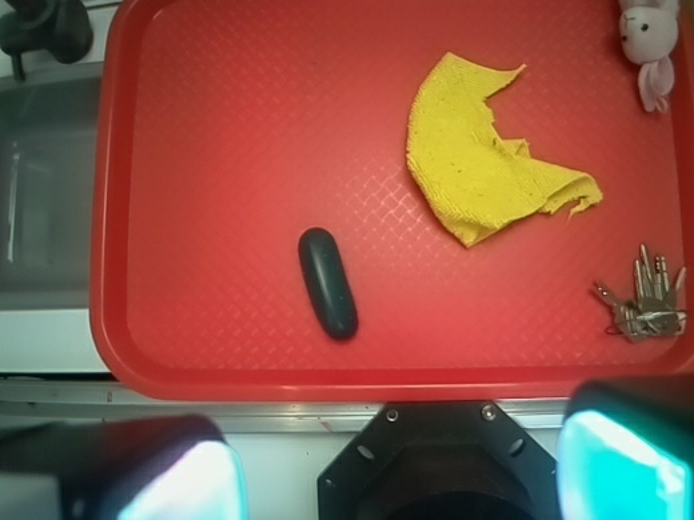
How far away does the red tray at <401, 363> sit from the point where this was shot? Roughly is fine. 28 cm
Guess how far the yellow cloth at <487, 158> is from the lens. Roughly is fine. 27 cm
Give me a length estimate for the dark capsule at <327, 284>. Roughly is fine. 7 cm
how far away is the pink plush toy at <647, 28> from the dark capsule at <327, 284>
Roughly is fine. 26 cm
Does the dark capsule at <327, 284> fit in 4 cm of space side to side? yep
